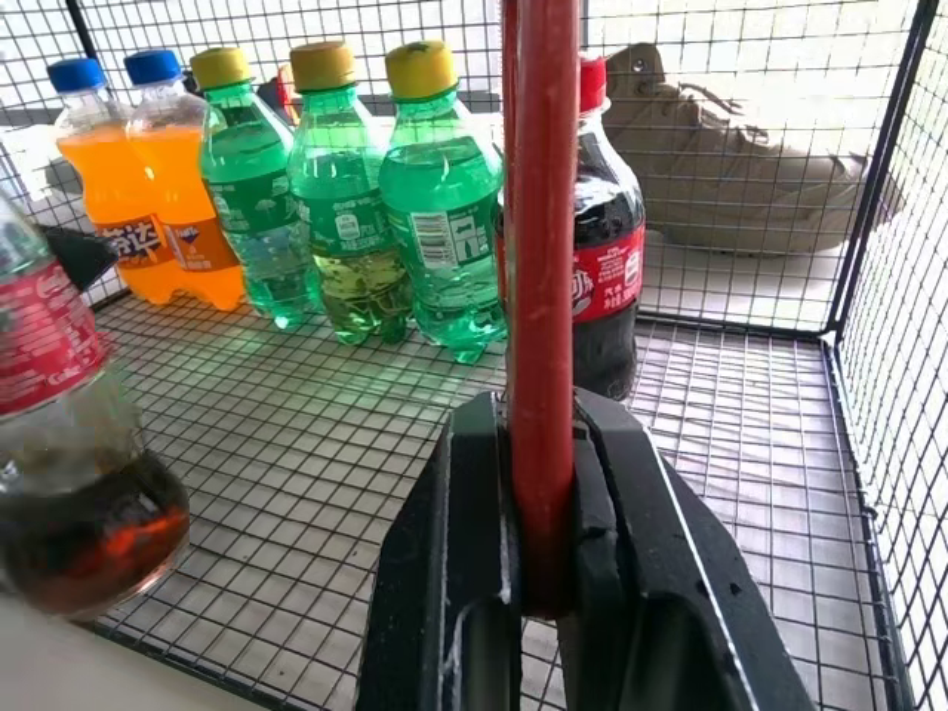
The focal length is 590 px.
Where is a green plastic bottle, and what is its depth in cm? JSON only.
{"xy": [442, 171], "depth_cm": 26.6}
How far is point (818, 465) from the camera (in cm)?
24.1
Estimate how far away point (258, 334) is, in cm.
37.5
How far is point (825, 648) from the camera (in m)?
0.180
